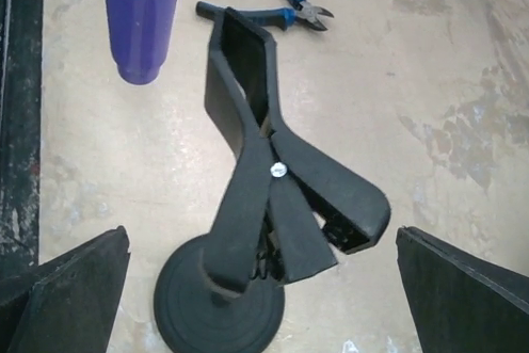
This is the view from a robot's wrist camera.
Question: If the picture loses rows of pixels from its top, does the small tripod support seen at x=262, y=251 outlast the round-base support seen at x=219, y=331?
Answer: no

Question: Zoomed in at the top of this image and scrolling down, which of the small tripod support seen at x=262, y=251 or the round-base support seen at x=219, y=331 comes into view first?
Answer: the small tripod support

